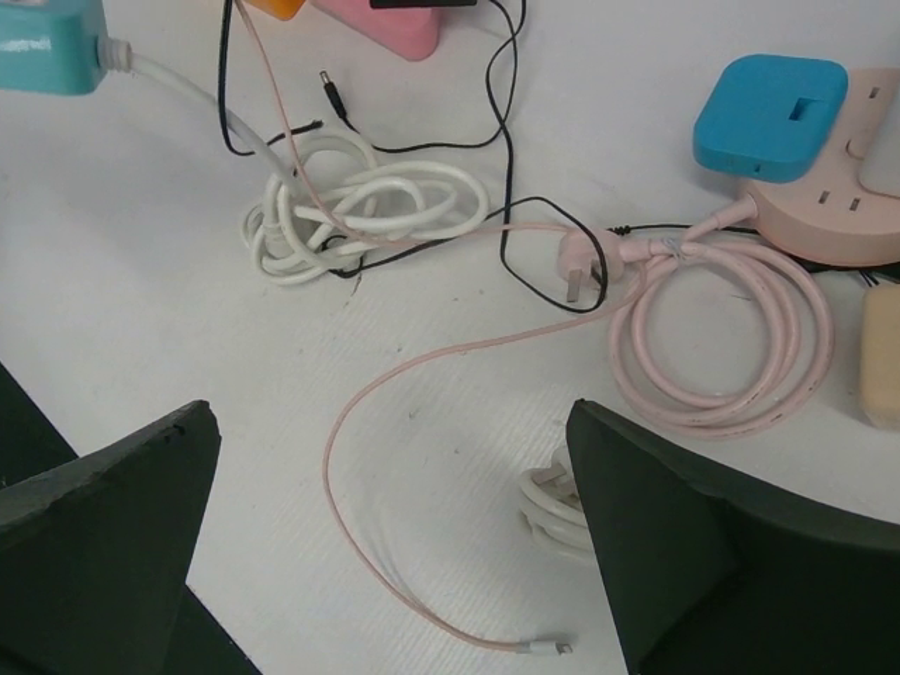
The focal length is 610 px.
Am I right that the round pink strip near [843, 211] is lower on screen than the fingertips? No.
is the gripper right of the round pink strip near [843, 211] No.
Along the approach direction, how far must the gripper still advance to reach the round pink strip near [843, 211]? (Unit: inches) Around 5.6 inches.
